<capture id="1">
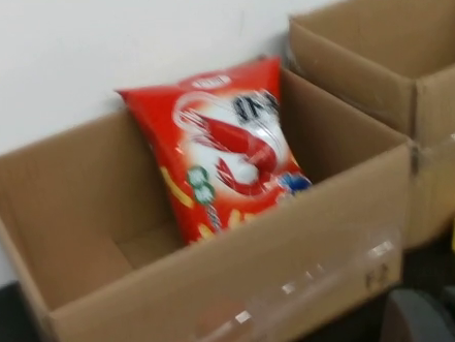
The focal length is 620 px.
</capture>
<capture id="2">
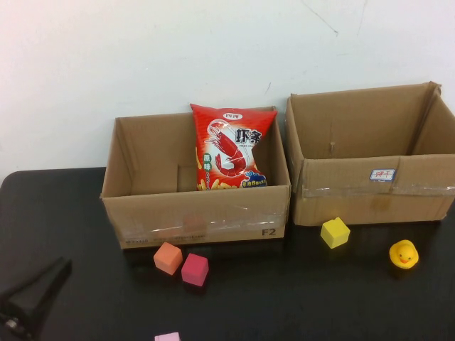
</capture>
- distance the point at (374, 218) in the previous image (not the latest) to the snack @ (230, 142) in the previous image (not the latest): 13.9 centimeters
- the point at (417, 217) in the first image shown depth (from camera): 59.3 centimeters
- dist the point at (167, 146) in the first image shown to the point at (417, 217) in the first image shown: 24.1 centimeters
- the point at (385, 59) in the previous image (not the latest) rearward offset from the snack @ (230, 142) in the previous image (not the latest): 15.6 centimeters
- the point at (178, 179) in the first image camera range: 54.9 centimeters
